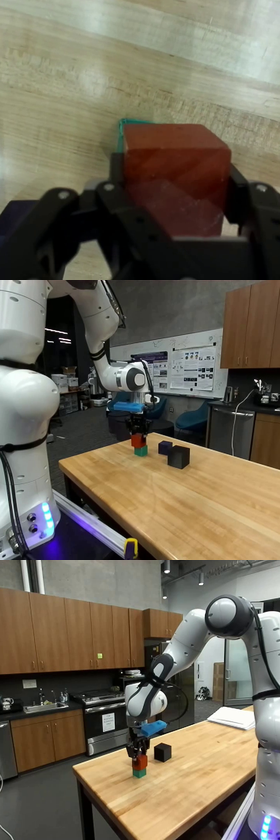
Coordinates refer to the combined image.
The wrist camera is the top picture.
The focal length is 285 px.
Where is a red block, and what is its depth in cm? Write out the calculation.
Pixel: (174, 174)
Opposite edges: (123, 179), (227, 180)
Apparent span = √((227 - 123)² + (180 - 179)²) = 104 px
Actual span ≈ 5.1 cm
Distance = focal length × actual span / apparent span = 285 × 5.1 / 104 = 14.0 cm
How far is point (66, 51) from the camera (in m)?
0.212
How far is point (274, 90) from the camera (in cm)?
22.0
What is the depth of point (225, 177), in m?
0.138
